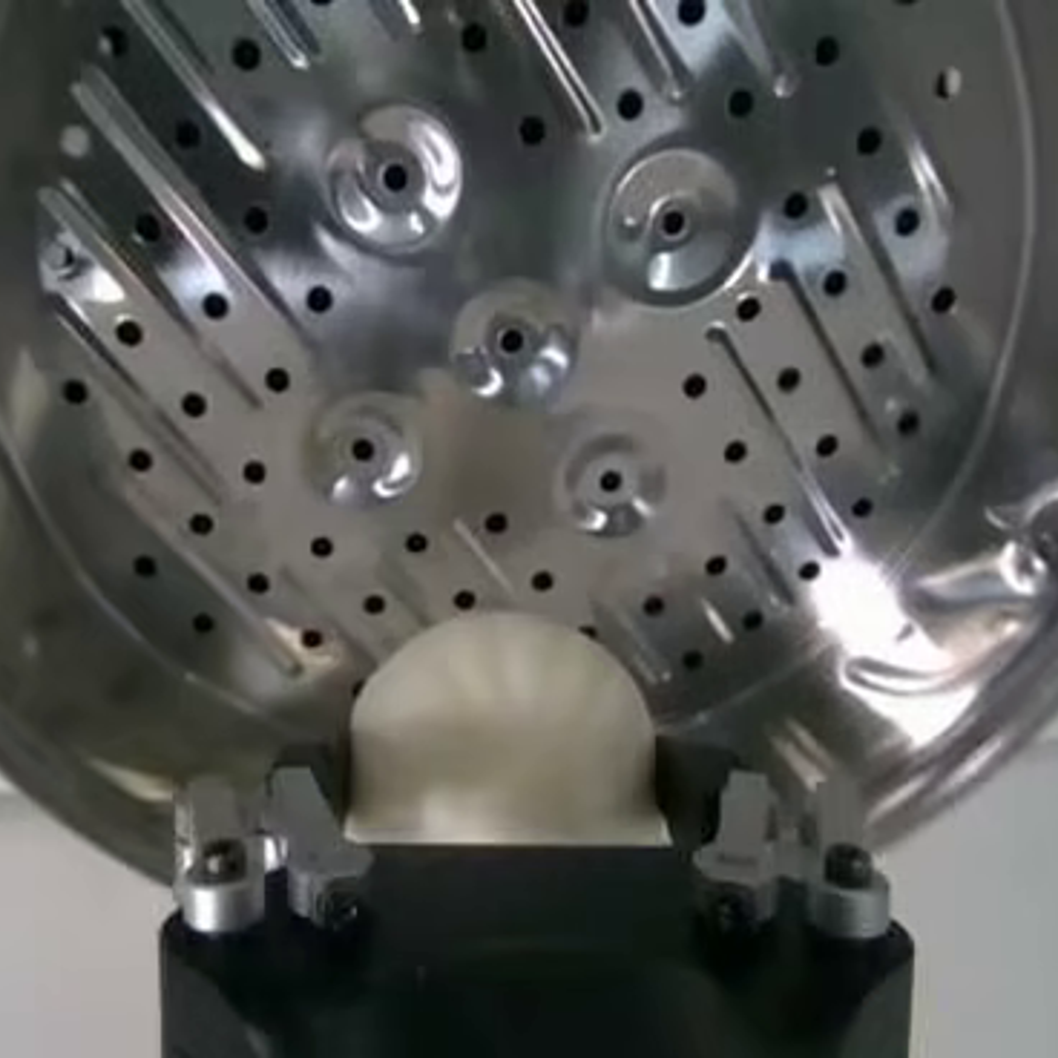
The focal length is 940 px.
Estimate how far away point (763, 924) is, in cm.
14.9
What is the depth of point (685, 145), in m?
0.235
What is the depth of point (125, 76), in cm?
22.3
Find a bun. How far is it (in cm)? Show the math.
Pixel: (495, 728)
Edges: (352, 730), (654, 730)
Size in pixels = 654 − 352 = 302 px
Actual size ≈ 7.3 cm
Distance from the camera = focal length × actual size ÷ size in pixels = 940 × 7.3 ÷ 302 = 22.7 cm
